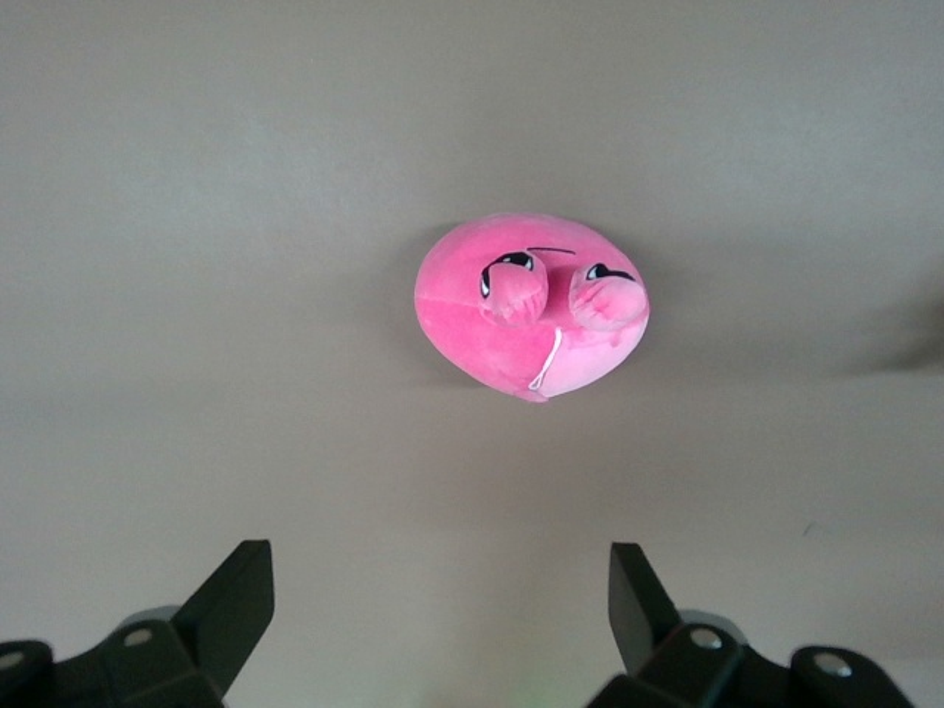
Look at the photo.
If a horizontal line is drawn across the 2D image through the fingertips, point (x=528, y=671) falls below it.
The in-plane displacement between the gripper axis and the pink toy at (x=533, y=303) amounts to 1.8 inches right and 3.2 inches up.
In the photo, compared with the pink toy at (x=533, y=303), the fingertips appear lower.
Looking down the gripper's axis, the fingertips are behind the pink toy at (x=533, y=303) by 7.7 inches.
